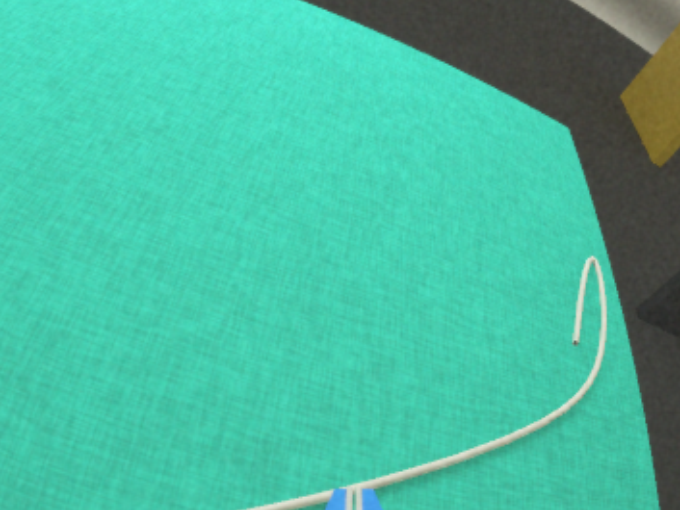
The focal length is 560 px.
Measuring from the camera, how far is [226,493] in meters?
0.201

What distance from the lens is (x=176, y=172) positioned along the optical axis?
299mm

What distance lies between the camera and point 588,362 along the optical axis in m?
0.331

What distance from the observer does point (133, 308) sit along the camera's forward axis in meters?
0.238

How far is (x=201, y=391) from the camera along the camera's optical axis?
225 millimetres

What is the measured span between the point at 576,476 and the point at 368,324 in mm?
141

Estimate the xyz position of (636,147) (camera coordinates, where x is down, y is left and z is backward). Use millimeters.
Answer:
(-541, -1415, -2426)

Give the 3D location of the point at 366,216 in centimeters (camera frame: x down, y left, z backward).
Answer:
(-2.3, -1.6, -33.5)

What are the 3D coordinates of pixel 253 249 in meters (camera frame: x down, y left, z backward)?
(-0.003, 0.044, -0.286)

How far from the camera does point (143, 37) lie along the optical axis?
37.1 centimetres

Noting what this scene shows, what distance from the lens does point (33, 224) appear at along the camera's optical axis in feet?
0.798

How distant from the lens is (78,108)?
0.991 feet

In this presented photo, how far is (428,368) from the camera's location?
27.9cm
